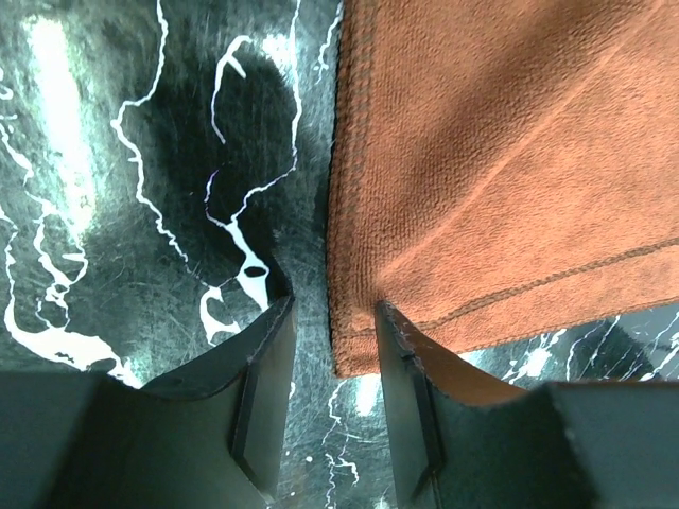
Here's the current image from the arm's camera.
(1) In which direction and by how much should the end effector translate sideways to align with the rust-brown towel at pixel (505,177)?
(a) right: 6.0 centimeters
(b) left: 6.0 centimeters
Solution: (a) right: 6.0 centimeters
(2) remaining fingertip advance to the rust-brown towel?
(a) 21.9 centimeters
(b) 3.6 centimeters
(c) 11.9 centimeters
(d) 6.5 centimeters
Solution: (b) 3.6 centimeters
